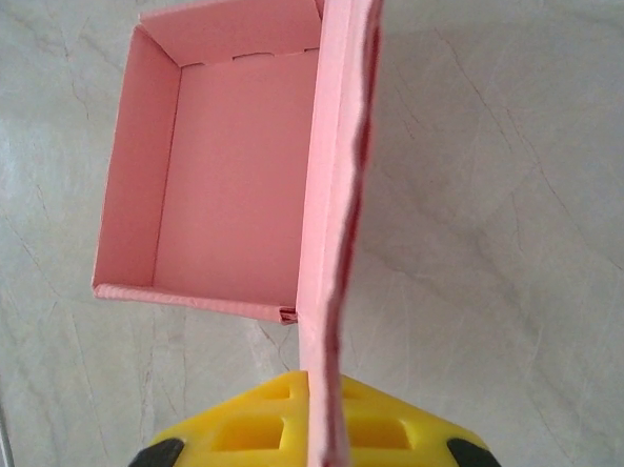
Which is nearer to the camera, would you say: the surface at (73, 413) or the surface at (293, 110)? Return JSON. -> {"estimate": "surface at (293, 110)"}
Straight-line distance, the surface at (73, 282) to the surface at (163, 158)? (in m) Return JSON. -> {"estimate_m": 0.121}
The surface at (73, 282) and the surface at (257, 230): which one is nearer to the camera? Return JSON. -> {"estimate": "surface at (257, 230)"}
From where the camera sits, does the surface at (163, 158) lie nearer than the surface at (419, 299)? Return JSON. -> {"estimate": false}
